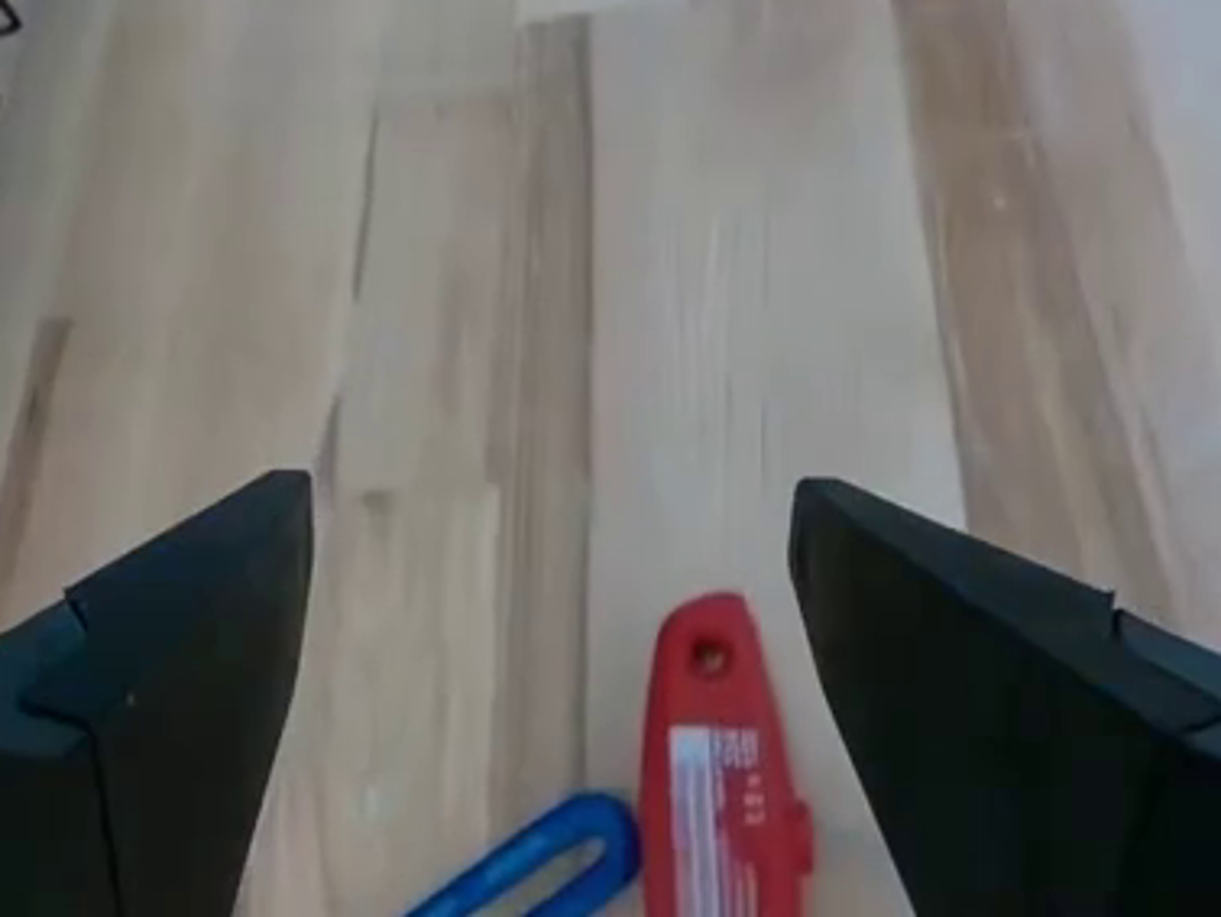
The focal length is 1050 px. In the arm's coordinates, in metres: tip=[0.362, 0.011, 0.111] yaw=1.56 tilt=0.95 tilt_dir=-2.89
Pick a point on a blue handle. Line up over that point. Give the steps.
Blue handle: at (591, 818)
Where the gripper would land: (693, 698)
Offset right in the image ≈ -0.022 m
Offset up in the image ≈ -0.016 m
Image right, in the arm's axes = (cos(yaw), sin(yaw)) = (cos(1.56), sin(1.56)) = (0.011, 1.000)
Image up, in the arm's axes = (-sin(yaw), cos(yaw)) = (-1.000, 0.011)
Move = offset right · image right + offset up · image up = -0.022 · (0.011, 1.000) + (-0.016) · (-1.000, 0.011) = (0.016, -0.022) m
Goal = tip + move = (0.362, 0.011) + (0.016, -0.022) = (0.378, -0.011) m
Length of the move = √(0.016² + (-0.022)²) = 0.027 m
Lined up before moving (within 0.02 m)? 0.027 ≥ 0.02, so no
